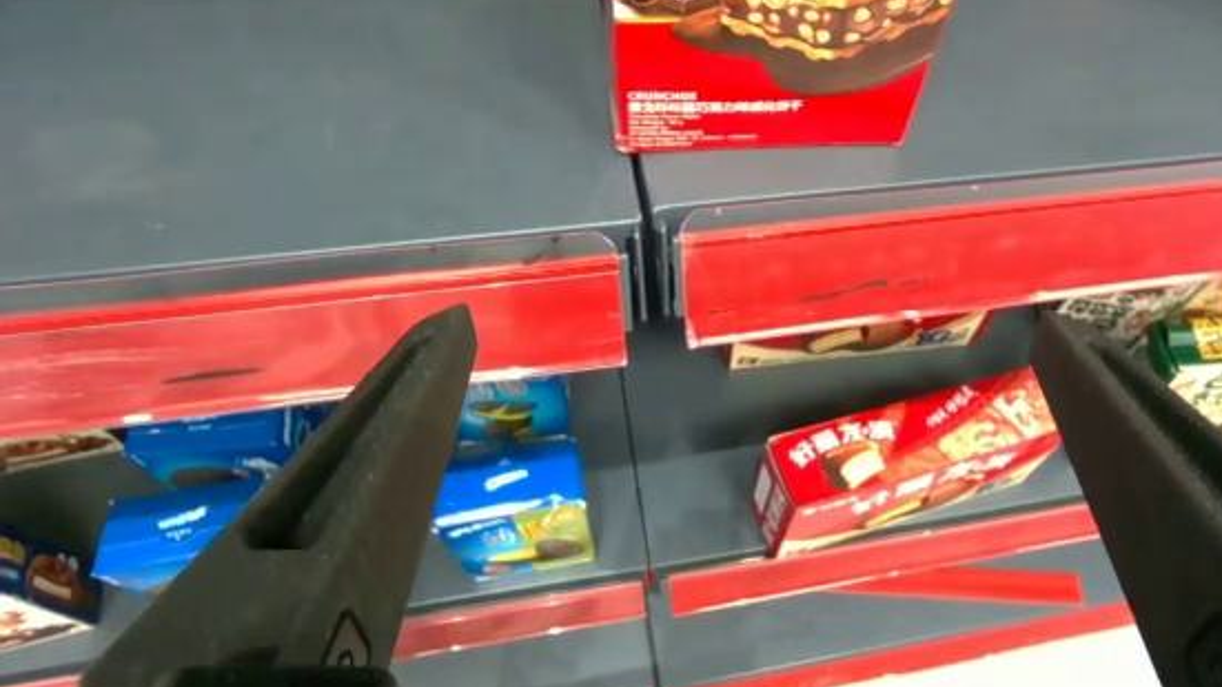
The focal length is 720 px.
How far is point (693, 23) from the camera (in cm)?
20.5
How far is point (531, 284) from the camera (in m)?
0.228
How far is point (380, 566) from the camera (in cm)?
8.7
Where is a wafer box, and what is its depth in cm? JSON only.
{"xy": [770, 45], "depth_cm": 21.4}
